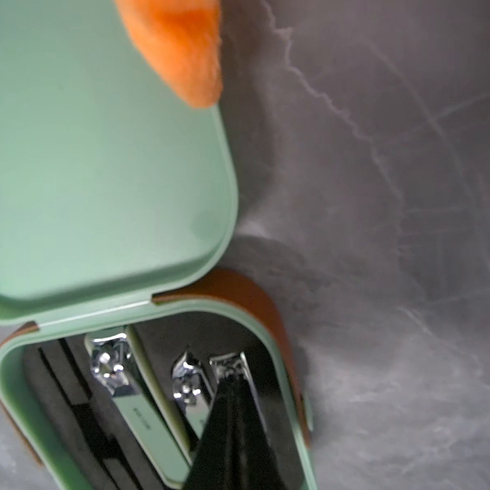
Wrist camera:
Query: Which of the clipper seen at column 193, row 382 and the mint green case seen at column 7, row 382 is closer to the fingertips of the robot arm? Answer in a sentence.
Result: The answer is the clipper.
